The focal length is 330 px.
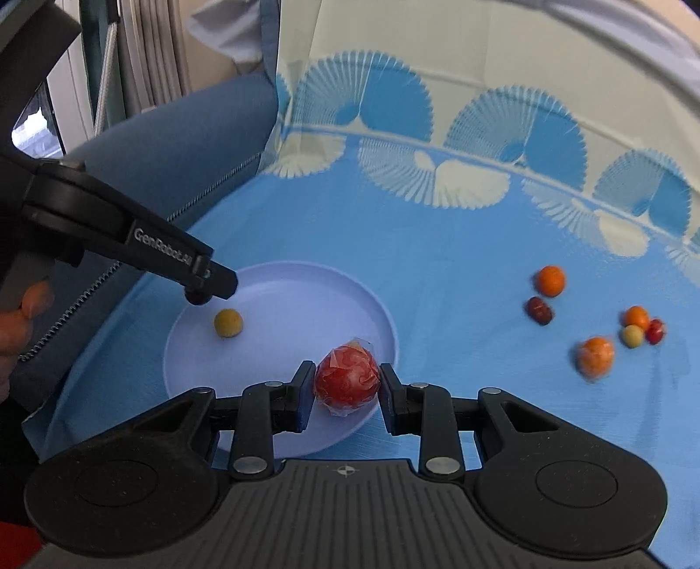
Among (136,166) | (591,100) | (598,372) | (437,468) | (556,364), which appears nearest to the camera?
(437,468)

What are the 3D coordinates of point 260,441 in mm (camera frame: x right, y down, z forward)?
(-20, 33, 66)

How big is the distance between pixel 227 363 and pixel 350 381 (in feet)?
0.59

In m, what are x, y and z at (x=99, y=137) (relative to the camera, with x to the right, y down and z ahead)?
(-0.345, -0.217, 0.318)

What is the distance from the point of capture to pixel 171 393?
21.9 cm

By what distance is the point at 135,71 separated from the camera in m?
0.54

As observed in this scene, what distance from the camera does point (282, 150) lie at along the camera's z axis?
1.875ft

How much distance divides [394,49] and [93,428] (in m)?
0.67

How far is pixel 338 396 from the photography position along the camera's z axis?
0.12 m

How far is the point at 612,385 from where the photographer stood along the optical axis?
238 mm

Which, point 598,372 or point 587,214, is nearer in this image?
point 598,372

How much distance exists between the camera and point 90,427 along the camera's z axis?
8.17 inches

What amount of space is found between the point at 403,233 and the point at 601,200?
0.42m

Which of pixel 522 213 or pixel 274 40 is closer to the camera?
pixel 522 213

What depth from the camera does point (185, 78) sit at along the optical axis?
76.9 centimetres

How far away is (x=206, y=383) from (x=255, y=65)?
26.76 inches

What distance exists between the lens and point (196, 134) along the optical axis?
38.7cm

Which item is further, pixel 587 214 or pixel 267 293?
pixel 587 214

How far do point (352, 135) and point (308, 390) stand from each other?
54.4cm

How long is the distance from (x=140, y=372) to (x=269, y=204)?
0.30 m

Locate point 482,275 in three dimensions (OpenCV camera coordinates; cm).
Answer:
(15.4, -2.0, 35.3)

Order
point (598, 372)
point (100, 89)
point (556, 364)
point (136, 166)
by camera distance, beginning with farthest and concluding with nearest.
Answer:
point (100, 89)
point (136, 166)
point (556, 364)
point (598, 372)

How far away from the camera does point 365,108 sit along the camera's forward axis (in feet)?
1.71
